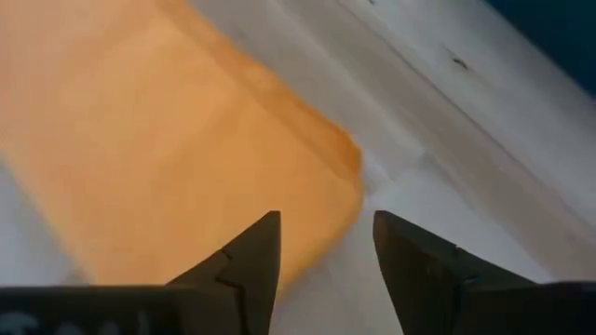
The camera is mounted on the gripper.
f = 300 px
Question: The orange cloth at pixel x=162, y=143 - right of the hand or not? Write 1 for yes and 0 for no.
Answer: 0

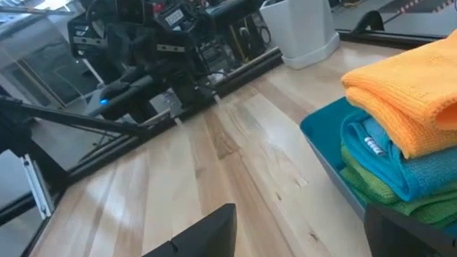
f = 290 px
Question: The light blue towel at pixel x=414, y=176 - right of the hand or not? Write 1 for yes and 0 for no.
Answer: 1

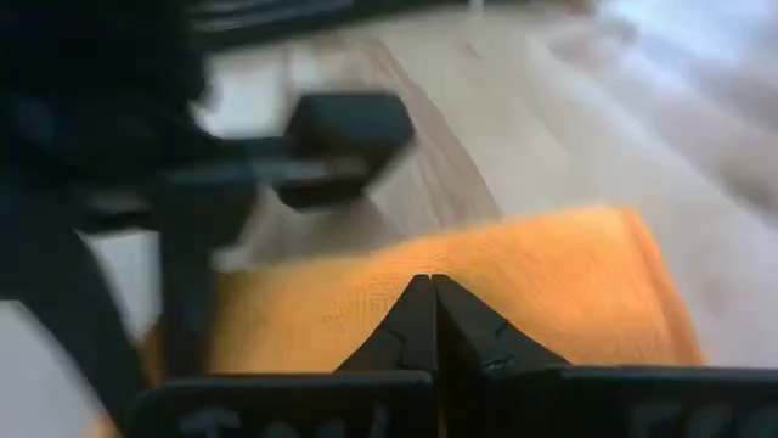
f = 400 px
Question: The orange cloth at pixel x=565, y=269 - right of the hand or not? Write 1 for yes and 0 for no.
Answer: 1

